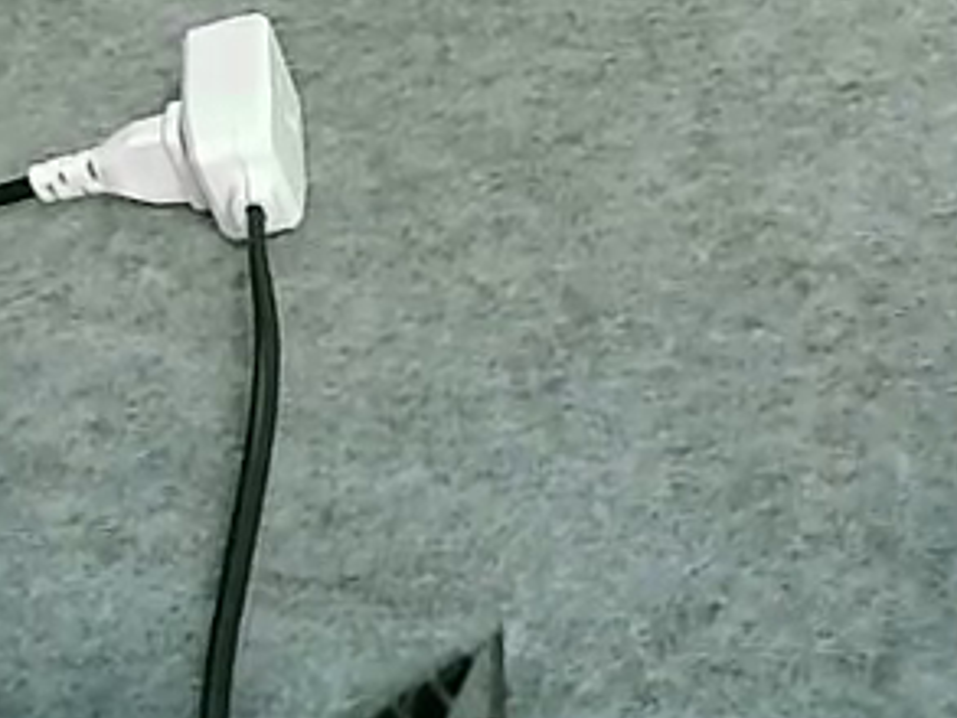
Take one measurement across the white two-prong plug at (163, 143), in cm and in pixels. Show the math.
Actual span ≈ 6.0 cm
Opposite edges: (32, 170), (301, 116)
Span in pixels = √((301 − 32)² + (170 − 116)²) = 274 px
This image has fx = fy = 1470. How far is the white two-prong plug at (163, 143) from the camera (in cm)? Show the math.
Depth = focal length × actual span ÷ span in pixels = 1470 × 6.0 ÷ 274 = 32.2 cm
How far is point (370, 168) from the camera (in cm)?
34.1
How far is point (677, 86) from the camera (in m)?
0.35
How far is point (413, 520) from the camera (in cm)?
27.2
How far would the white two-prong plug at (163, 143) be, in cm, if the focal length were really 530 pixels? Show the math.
Depth = focal length × actual span ÷ span in pixels = 530 × 6.0 ÷ 274 = 11.6 cm
